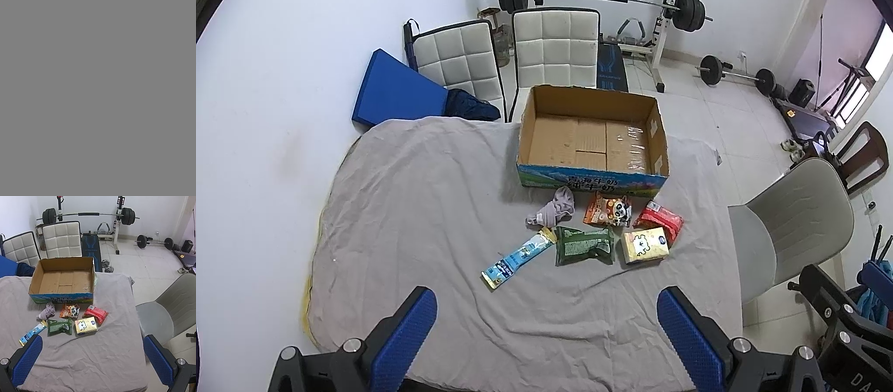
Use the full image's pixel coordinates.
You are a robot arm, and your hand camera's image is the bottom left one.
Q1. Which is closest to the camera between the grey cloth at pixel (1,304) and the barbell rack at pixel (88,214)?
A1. The grey cloth

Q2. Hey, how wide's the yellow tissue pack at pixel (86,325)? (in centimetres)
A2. 9.2 cm

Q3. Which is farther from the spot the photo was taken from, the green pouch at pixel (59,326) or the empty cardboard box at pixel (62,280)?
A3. The empty cardboard box

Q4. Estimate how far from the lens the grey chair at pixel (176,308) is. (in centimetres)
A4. 80.8 cm

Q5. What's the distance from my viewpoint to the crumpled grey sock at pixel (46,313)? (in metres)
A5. 0.557 m

